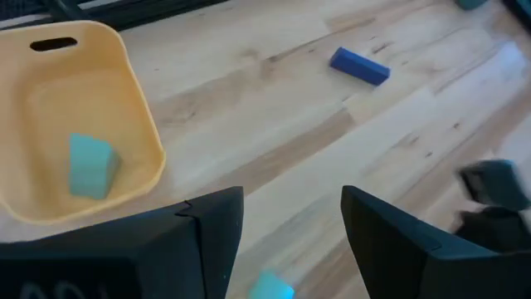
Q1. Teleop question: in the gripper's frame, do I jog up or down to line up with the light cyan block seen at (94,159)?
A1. down

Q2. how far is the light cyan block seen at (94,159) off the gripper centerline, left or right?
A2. 15.2 centimeters to the left

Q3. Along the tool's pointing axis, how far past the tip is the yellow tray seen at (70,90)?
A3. 16.2 centimeters

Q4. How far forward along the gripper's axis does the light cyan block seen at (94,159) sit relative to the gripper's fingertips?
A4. 10.5 centimeters

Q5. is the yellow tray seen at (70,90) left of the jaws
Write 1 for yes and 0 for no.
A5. 1

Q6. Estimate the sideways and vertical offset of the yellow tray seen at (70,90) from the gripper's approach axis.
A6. 19.9 centimeters to the left, 2.5 centimeters up

